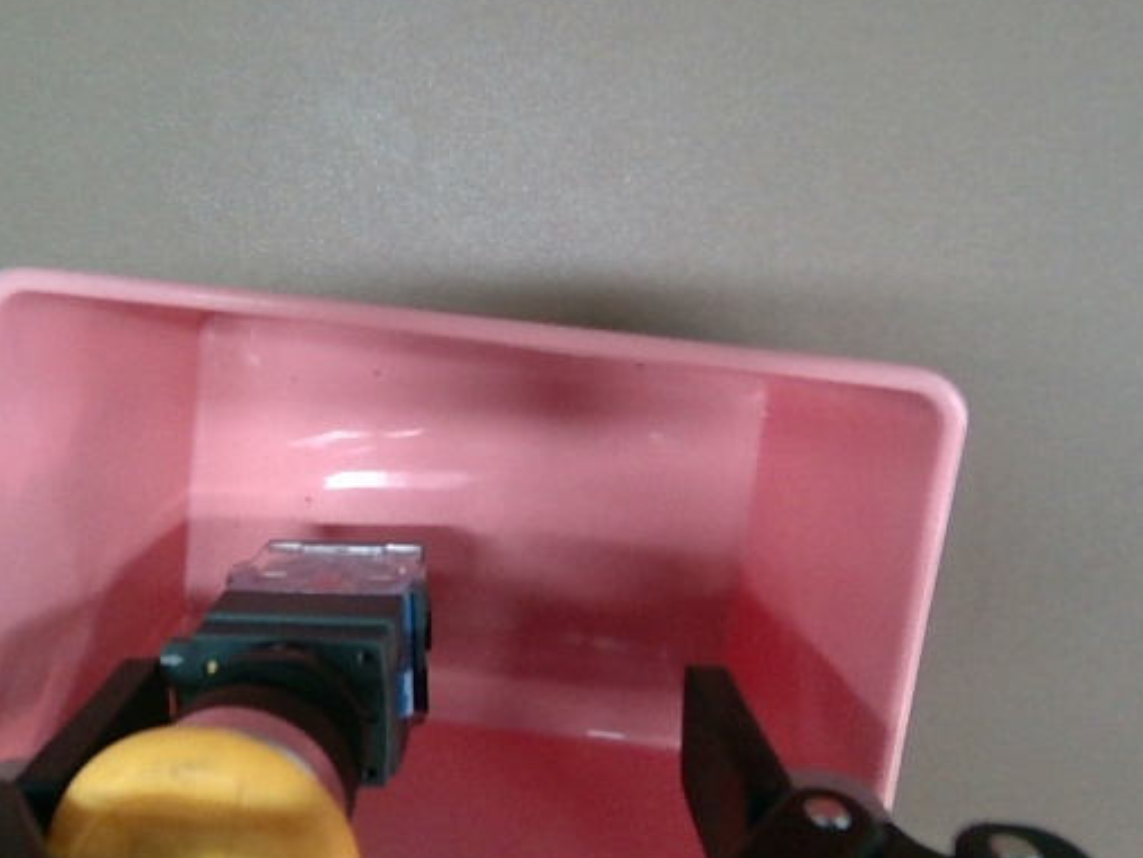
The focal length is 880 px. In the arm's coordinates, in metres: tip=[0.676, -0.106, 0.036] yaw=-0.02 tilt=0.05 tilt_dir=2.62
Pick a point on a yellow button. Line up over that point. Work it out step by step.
Yellow button: at (215, 832)
Where the gripper would land: (433, 687)
Error right in the image ≈ -0.019 m
Error up in the image ≈ 0.011 m (measured parallel to the ground, though from here the point appears below the landing spot)
Image right, in the arm's axes = (cos(yaw), sin(yaw)) = (cos(-0.02), sin(-0.02)) = (1.000, -0.020)
Image up, in the arm's axes = (-sin(yaw), cos(yaw)) = (0.020, 1.000)
Move = error right × image right + error up × image up = -0.019 × (1.000, -0.020) + 0.011 × (0.020, 1.000) = (-0.019, 0.011) m
New position = tip + move = (0.676, -0.106) + (-0.019, 0.011) = (0.657, -0.095) m
Distance to move = √((-0.019)² + 0.011²) = 0.022 m
Lined up before the move (within 0.02 m)? 0.022 ≥ 0.02, so no
